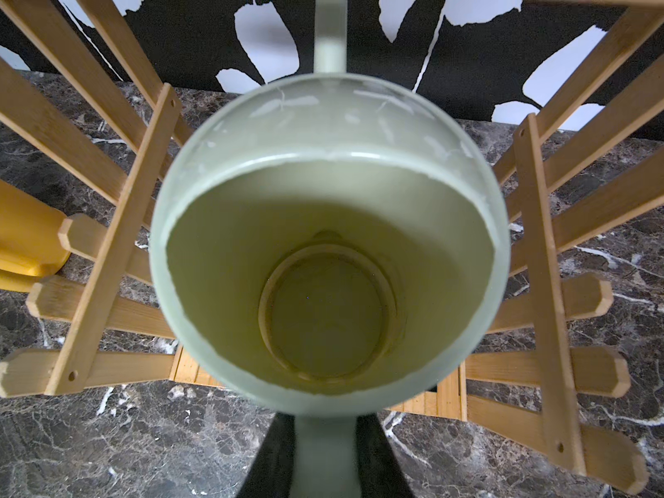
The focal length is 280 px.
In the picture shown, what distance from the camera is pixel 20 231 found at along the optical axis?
26.7cm

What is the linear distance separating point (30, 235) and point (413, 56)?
0.460 m

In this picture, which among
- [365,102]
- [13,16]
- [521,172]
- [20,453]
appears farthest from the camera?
[20,453]

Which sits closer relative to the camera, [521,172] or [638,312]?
[521,172]

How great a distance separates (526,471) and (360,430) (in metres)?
0.291

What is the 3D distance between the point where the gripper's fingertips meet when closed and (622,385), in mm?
140

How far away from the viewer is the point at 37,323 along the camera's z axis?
296 mm

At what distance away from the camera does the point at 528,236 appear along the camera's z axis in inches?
7.71

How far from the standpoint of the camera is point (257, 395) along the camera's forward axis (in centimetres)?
7.4

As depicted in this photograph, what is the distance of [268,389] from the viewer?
7.4cm

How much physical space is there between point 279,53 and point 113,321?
33.6 cm

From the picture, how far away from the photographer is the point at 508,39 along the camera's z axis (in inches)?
12.35

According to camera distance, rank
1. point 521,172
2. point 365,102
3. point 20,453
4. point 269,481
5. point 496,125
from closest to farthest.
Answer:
1. point 269,481
2. point 365,102
3. point 521,172
4. point 20,453
5. point 496,125

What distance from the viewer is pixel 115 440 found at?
0.855ft

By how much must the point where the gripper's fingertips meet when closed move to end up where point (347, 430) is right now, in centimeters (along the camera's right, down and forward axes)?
(0.7, -0.6, -1.7)

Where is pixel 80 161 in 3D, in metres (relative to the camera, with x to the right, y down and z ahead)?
(-0.143, -0.046, 0.154)

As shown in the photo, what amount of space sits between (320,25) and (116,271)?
0.588ft

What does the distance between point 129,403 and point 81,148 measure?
24.0 cm

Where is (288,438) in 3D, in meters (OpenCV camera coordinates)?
(-0.012, 0.048, 0.074)

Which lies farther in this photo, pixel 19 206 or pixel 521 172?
pixel 19 206

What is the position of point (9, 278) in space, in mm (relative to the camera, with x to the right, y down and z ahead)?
(-296, 25, 243)

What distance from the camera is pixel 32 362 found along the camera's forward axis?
13.7 cm

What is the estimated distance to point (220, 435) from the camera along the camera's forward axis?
264 mm

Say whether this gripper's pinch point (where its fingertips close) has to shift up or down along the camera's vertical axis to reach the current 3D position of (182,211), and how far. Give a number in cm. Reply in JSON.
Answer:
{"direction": "up", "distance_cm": 6.3}

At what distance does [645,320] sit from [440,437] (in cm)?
25.7

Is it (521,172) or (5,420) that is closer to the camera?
(521,172)

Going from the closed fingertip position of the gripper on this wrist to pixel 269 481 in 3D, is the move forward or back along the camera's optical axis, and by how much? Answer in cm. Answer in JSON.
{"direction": "back", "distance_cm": 3.4}
